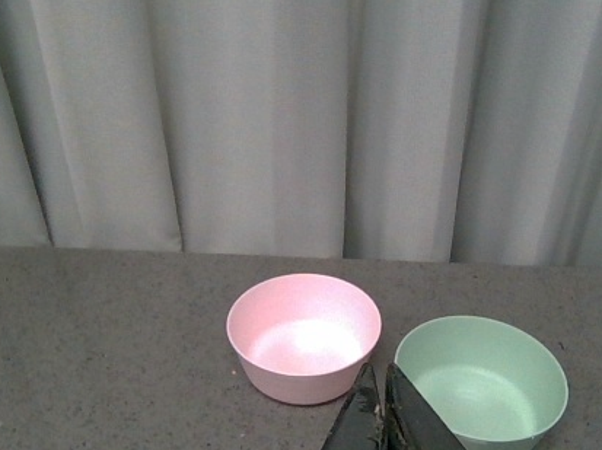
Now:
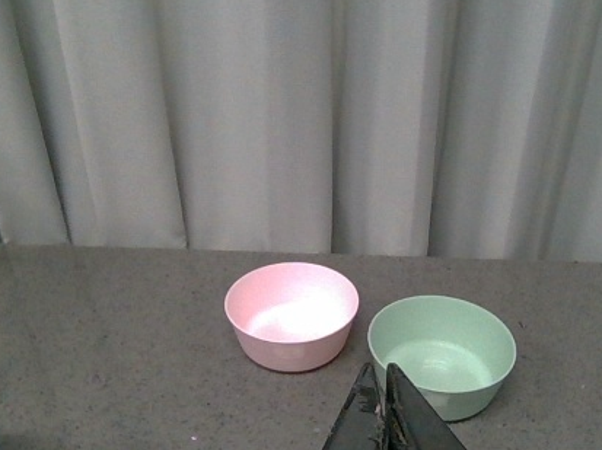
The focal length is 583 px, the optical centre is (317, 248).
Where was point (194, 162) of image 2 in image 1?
[190, 156]
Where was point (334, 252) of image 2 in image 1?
[347, 256]
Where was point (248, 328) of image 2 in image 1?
[253, 353]
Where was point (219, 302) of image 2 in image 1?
[219, 316]
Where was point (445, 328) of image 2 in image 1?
[479, 353]
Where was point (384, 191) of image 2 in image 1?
[404, 190]
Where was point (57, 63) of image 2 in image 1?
[31, 41]
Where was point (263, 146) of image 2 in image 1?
[268, 139]
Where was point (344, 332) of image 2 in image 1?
[365, 360]
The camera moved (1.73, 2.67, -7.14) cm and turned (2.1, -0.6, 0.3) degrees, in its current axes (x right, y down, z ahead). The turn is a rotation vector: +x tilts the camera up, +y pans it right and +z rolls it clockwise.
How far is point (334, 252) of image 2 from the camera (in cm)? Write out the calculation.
Match in image 1: (347, 256)
Lens distortion: small
Corrected for the turn = (347, 256) rotated by (-2.1, 0.6, -0.3) degrees = (353, 277)
Shift in y = 277 - 252 = 25 px
Pixels from centre = 277 - 248 = 29 px
Depth = (focal length × move down - pixels from centre × move ahead) / shift = (583 × 2.67 - 29 × (-7.14)) / 25 = (1556.61 - (-207.06)) / 25 = 1763.67 / 25 = 70.5 cm
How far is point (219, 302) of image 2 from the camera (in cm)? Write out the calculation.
Match in image 1: (219, 316)
Lens distortion: small
Corrected for the turn = (219, 316) rotated by (-2.1, 0.6, -0.3) degrees = (225, 338)
Shift in y = 338 - 302 = 36 px
Pixels from centre = 338 - 248 = 90 px
Depth = (focal length × move down - pixels from centre × move ahead) / shift = (583 × 2.67 - 90 × (-7.14)) / 36 = (1556.61 - (-642.6)) / 36 = 2199.21 / 36 = 61.1 cm
